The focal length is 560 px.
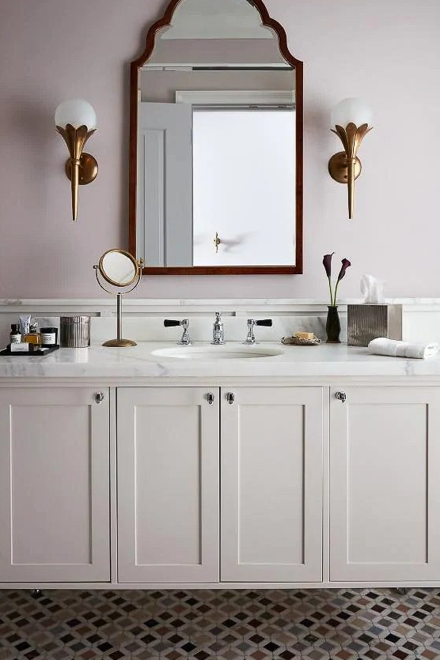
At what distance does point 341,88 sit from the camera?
213 centimetres

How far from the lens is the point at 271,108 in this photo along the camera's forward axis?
2.12 metres

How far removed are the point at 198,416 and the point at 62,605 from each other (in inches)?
39.2

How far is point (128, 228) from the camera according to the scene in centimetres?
214

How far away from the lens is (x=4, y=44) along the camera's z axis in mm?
2113

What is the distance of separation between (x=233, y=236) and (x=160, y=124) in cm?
51

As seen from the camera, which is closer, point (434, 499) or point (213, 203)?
point (434, 499)

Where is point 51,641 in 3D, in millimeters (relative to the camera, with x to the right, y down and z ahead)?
(-539, 998, 1819)

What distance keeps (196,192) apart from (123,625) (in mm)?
1556

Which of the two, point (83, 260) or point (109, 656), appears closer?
point (109, 656)

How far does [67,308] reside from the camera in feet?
7.05

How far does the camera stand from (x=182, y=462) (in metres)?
1.62

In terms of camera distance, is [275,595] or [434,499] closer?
[434,499]

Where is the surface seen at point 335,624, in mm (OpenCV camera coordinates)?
(390, 993, 1915)

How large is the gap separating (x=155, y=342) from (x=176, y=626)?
0.98 metres

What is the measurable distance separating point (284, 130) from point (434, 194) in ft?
2.08

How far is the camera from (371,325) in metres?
1.91

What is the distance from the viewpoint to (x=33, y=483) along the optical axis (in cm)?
163

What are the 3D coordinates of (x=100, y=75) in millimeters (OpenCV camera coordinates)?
(-459, -982, 2120)

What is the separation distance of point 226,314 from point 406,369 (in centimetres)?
78

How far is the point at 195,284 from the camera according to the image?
2.17 meters
